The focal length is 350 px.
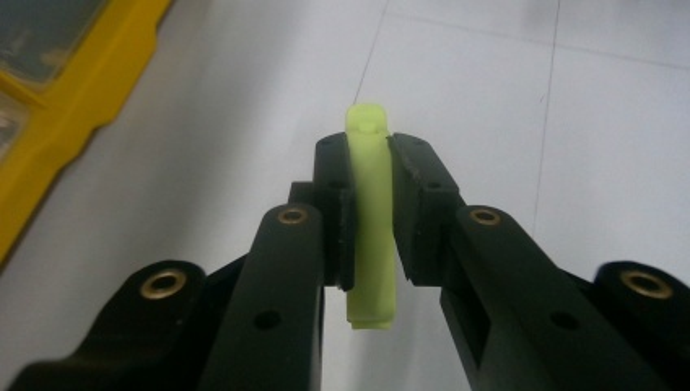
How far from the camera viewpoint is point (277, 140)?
17.3cm

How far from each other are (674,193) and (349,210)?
0.16m

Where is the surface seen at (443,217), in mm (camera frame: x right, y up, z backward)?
(24, -5, -85)

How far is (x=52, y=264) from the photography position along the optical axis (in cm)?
15.5

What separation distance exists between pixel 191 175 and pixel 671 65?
0.24m

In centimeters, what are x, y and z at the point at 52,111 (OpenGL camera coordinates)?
(-12.9, 3.7, -15.5)

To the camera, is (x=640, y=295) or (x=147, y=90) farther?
(x=147, y=90)

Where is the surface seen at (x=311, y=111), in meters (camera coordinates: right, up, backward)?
(-0.017, 0.042, -0.178)

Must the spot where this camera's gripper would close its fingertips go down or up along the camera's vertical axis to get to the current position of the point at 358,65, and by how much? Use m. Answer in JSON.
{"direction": "up", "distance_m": 0.064}

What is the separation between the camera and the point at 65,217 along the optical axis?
162 mm

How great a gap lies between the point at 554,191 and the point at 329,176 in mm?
119

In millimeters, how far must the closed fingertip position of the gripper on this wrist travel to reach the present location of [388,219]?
15

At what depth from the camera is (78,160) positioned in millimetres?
173

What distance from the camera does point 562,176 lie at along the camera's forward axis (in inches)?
6.29

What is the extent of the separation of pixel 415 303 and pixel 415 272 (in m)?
0.06

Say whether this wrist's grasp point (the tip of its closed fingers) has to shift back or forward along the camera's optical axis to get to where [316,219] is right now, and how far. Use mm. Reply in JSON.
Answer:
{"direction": "back", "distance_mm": 29}

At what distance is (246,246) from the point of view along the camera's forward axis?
155mm

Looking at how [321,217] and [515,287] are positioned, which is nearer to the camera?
[515,287]

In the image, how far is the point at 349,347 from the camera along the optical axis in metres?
0.14

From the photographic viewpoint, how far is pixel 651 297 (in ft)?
0.20

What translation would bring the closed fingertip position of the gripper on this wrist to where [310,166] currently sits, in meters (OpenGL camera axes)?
(-0.021, 0.009, -0.059)

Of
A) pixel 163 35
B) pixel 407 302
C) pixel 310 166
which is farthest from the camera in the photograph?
pixel 163 35

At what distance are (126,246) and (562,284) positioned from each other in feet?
0.55

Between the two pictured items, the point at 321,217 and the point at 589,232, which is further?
the point at 589,232

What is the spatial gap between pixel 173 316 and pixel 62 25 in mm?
171

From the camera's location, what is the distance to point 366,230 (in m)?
0.10

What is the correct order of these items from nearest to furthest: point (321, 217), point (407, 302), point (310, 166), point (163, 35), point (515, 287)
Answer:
point (515, 287)
point (321, 217)
point (407, 302)
point (310, 166)
point (163, 35)
